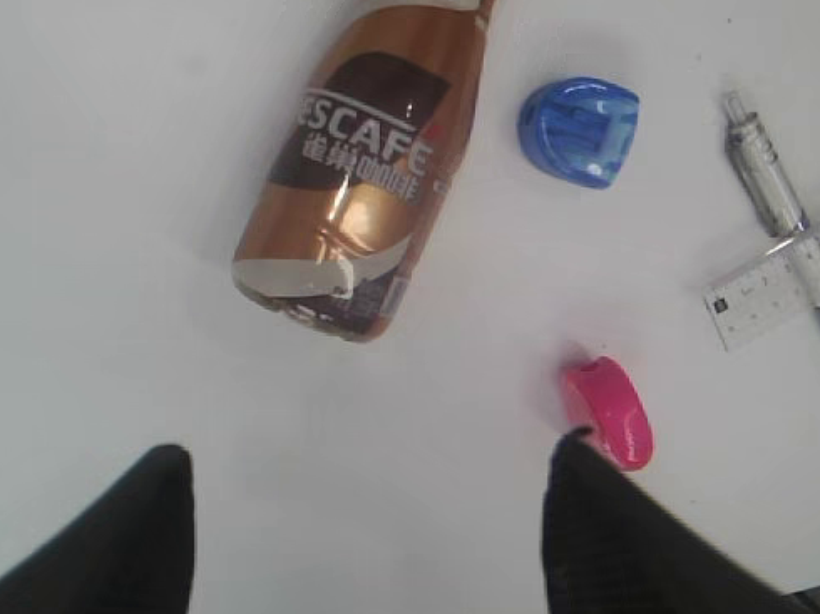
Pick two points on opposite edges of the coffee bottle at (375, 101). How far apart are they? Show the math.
Actual size ≈ 5.3 cm
Endpoints: (314, 75), (467, 142)
Size in the image = sqrt((467 - 314)^2 + (142 - 75)^2) = 167 px
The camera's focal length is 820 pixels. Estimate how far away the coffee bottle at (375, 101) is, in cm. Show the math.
Depth = focal length * actual size / size in the image = 820 * 5.3 / 167 = 26.0 cm
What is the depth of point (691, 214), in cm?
32.4
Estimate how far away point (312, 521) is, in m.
0.324
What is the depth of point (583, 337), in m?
0.326
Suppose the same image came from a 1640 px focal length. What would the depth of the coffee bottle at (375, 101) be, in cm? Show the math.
Depth = focal length * actual size / size in the image = 1640 * 5.3 / 167 = 52.0 cm
